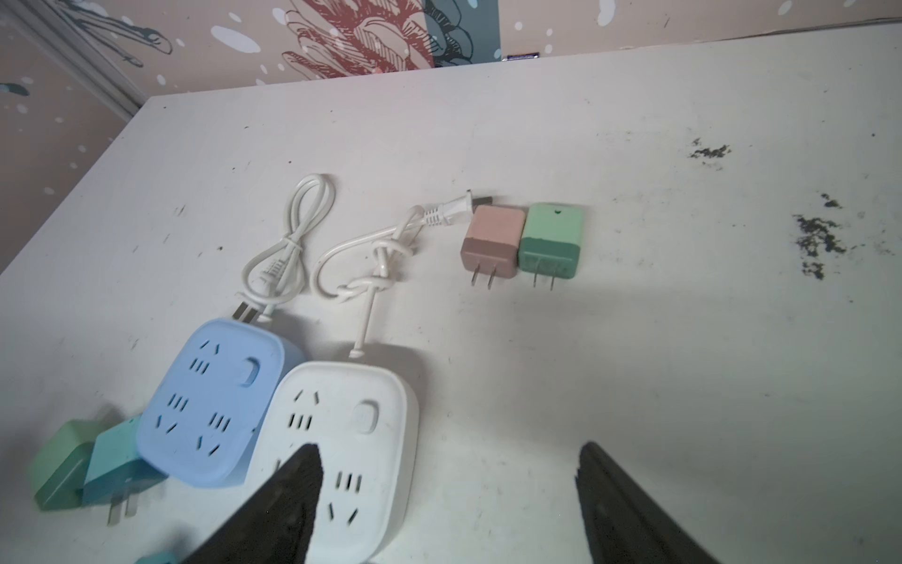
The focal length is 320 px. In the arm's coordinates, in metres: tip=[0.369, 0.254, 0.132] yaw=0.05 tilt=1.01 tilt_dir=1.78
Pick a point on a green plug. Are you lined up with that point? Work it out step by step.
Green plug: pixel (552, 230)
Going straight down, the gripper lands at: (492, 464)
Error right in the image: about 0.056 m
Error up in the image: about 0.135 m
Image right, in the arm's axes = (cos(yaw), sin(yaw)) = (cos(0.05), sin(0.05)) = (0.999, 0.050)
Image up, in the arm's axes = (-sin(yaw), cos(yaw)) = (-0.050, 0.999)
Move = error right * image right + error up * image up = 0.056 * (0.999, 0.050) + 0.135 * (-0.050, 0.999) = (0.049, 0.138) m
New position = tip + move = (0.369, 0.254) + (0.049, 0.138) = (0.418, 0.392) m
Length of the move = sqrt(0.049^2 + 0.138^2) = 0.146 m
Lined up (within 0.02 m)? 0.146 >= 0.02, so no
